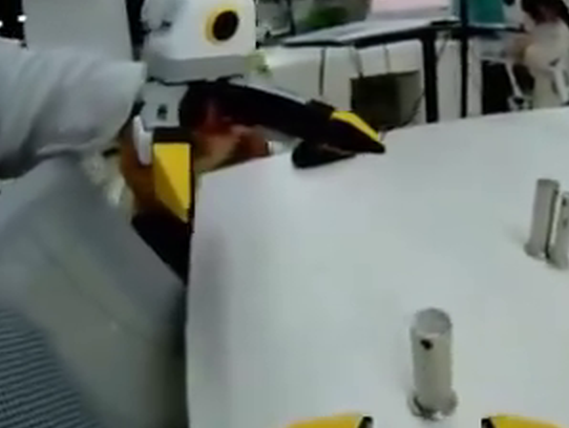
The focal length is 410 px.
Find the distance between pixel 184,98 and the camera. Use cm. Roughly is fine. 28
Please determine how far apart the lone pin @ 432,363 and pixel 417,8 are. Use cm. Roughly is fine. 79
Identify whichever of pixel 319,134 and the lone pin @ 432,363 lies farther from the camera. pixel 319,134
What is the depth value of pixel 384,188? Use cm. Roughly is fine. 45
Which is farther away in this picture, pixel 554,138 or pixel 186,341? pixel 554,138
